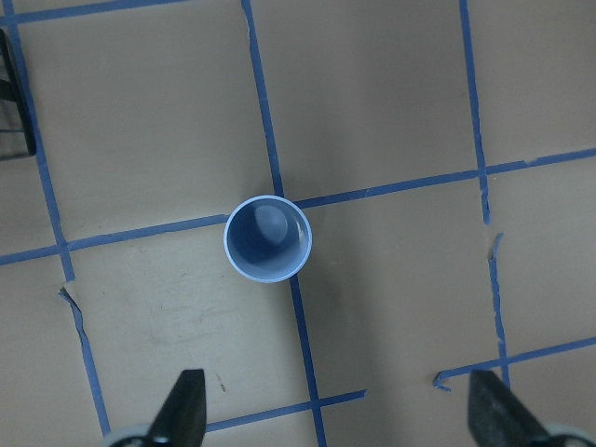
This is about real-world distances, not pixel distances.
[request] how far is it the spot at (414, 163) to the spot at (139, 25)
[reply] 33 centimetres
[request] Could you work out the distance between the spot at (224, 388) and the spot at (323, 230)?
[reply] 22 centimetres
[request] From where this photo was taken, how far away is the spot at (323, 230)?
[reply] 50 centimetres
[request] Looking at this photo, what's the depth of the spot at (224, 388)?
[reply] 50 centimetres
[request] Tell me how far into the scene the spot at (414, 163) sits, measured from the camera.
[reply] 50 centimetres
